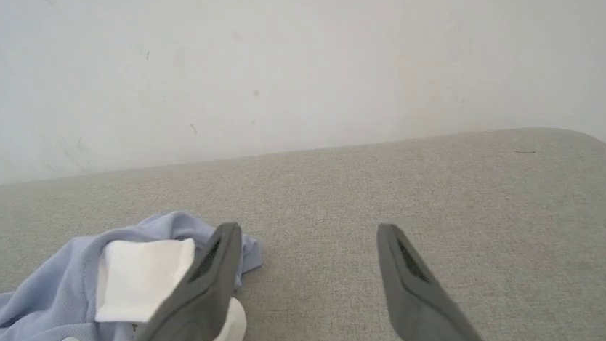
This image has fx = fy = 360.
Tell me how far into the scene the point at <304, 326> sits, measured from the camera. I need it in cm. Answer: About 23.8 centimeters.
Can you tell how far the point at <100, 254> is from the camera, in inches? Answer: About 8.1 inches.
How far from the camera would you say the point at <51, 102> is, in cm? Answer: About 62.5 centimeters.
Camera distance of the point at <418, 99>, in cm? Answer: About 56.4 centimeters.
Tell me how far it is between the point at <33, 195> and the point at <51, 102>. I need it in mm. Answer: About 215 millimeters.
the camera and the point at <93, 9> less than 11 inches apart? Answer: No.
